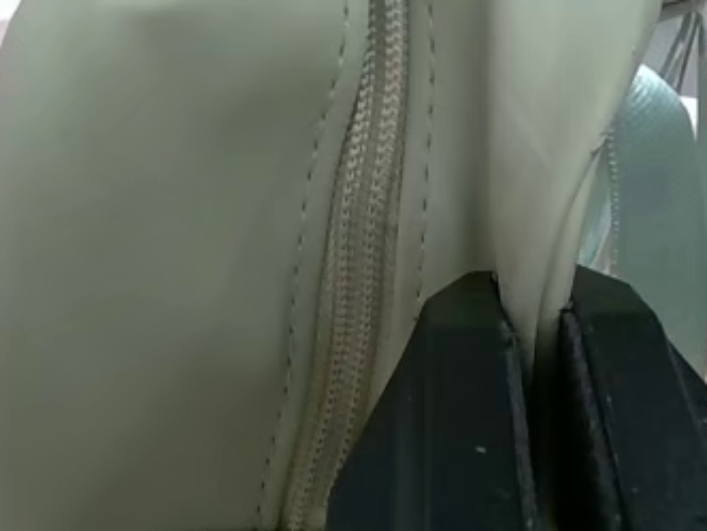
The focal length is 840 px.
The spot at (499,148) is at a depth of 8.8 centimetres.
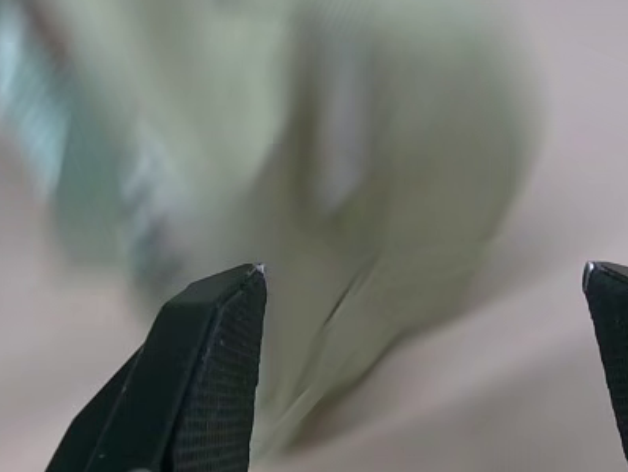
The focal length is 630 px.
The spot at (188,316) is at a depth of 7.8 centimetres.
